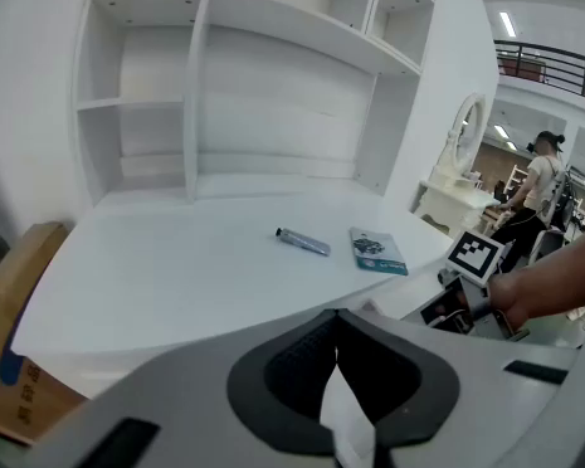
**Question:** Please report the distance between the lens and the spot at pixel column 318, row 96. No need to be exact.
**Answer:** About 63 centimetres.

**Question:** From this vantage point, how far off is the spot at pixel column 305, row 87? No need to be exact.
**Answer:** About 60 centimetres.

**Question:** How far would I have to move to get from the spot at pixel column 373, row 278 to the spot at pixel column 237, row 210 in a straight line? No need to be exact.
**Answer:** About 35 centimetres.

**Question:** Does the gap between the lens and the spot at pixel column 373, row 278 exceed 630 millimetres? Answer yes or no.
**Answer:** No.

